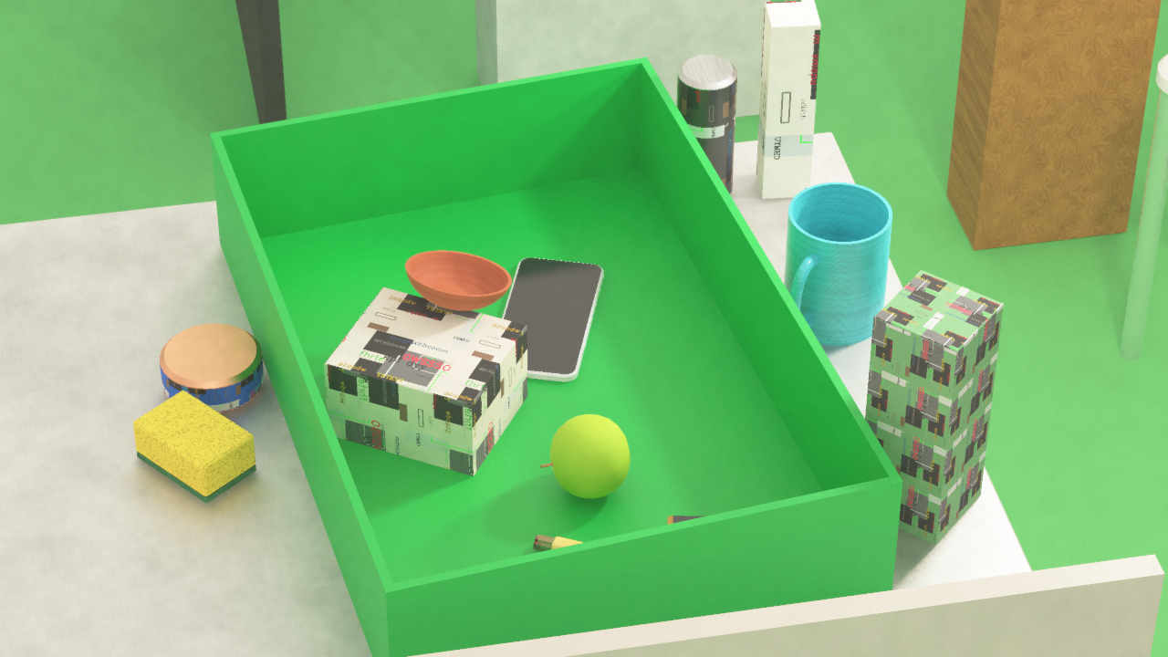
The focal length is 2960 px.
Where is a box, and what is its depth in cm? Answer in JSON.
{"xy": [934, 397], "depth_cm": 225.0}
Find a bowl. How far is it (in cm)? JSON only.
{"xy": [457, 279], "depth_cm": 247.5}
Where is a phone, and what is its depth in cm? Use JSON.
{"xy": [554, 313], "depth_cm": 254.6}
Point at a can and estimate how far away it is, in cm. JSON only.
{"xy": [711, 109], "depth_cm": 261.5}
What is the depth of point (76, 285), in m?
2.592
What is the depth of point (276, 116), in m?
4.231
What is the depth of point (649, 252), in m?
2.627
